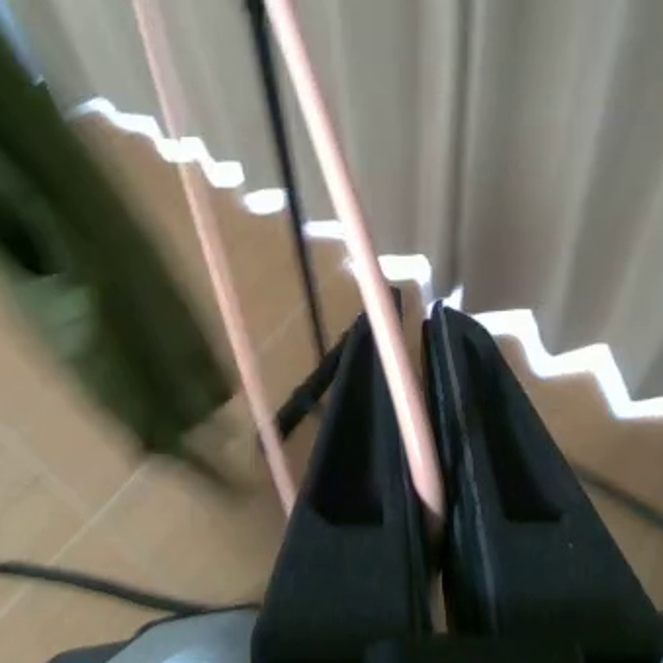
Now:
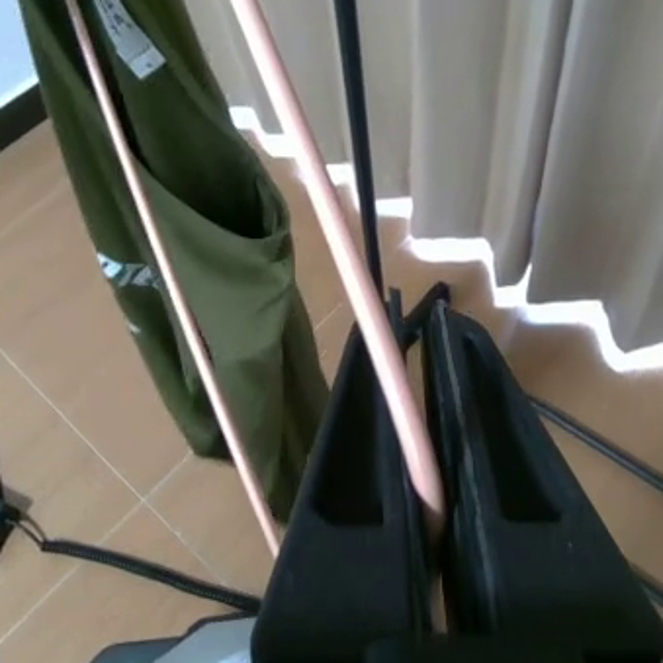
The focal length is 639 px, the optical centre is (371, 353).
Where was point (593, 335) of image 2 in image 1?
[520, 344]
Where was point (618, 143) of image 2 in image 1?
[519, 162]
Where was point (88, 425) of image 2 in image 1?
[38, 448]
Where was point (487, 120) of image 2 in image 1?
[404, 144]
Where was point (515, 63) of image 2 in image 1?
[422, 92]
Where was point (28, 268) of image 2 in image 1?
out of view
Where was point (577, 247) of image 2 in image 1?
[495, 259]
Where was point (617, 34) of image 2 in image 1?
[506, 65]
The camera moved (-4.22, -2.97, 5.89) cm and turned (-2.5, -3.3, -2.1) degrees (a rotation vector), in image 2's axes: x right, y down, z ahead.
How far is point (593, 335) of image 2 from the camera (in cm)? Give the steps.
Match in image 1: (520, 344)
Lens distortion: small
Without the rotation = (520, 344) rotated by (2.5, 3.3, 2.1) degrees = (560, 322)
Disparity in x = 560 - 593 = -33 px
Pixels from centre = 560 - 371 = 189 px
Depth = (focal length × move right - pixels from centre × move ahead) / disparity = (639 × (-4.22) - 189 × 5.89) / (-33) = (-2696.58 - 1113.21) / (-33) = -3809.79 / (-33) = 115.4 cm
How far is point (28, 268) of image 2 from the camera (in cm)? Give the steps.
Match in image 1: out of view, so can't triangulate
Depth ≈ 143.9 cm
